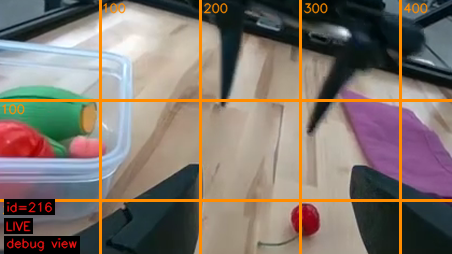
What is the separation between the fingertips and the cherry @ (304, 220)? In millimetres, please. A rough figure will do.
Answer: Around 168 mm, I'd say.
